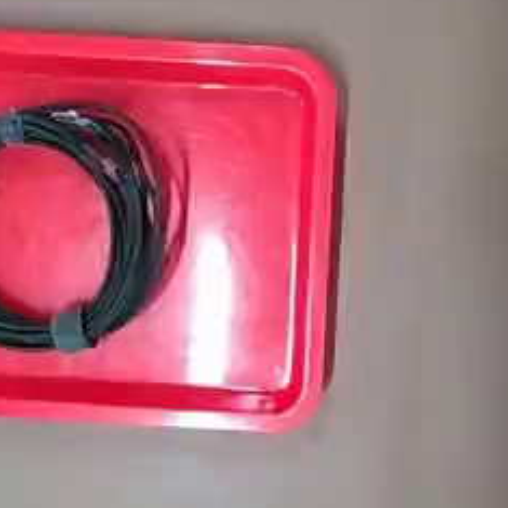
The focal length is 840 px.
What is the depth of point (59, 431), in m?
0.633
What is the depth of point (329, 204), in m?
0.585
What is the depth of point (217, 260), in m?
0.610
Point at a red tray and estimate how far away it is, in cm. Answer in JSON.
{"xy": [260, 230], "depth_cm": 60.6}
